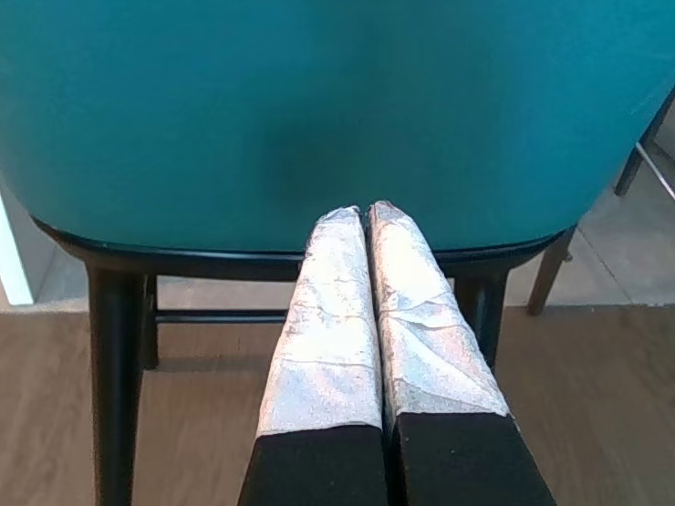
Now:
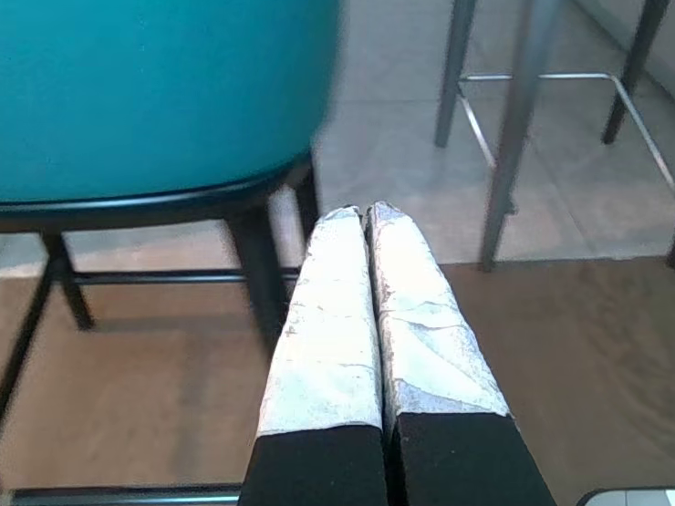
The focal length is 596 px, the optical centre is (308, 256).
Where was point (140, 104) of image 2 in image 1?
[538, 168]
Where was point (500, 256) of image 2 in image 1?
[548, 301]
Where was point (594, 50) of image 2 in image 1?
hidden
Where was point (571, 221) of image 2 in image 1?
[603, 268]
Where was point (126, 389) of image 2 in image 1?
[203, 432]
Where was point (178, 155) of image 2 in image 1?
[529, 214]
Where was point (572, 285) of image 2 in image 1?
[616, 330]
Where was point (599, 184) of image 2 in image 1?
[621, 234]
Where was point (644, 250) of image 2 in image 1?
[673, 297]
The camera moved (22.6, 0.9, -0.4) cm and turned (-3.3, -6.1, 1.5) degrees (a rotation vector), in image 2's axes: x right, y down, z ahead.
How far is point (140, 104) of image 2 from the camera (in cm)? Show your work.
Same point in image 1: (538, 168)
Lens distortion: small
With the camera's turn undone = (538, 168) rotated by (3.3, 6.1, -1.5) degrees = (614, 120)
Shift in x = 614 − 140 = 474 px
Pixels from centre = 614 − 308 = 306 px
Depth = (focal length × move right − pixels from centre × move ahead) ÷ shift = (596 × 22.6 − 306 × (-0.4)) ÷ 474 = (13469.6 − (-122.4)) ÷ 474 = 13592 ÷ 474 = 28.7 cm
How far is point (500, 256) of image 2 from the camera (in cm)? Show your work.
Same point in image 1: (548, 301)
Lens distortion: small
With the camera's turn undone = (548, 301) rotated by (3.3, 6.1, -1.5) degrees = (625, 261)
Shift in x = 625 − 500 = 125 px
Pixels from centre = 625 − 308 = 317 px
Depth = (focal length × move right − pixels from centre × move ahead) ÷ shift = (596 × 22.6 − 317 × (-0.4)) ÷ 125 = (13469.6 − (-126.8)) ÷ 125 = 13596.4 ÷ 125 = 108.8 cm
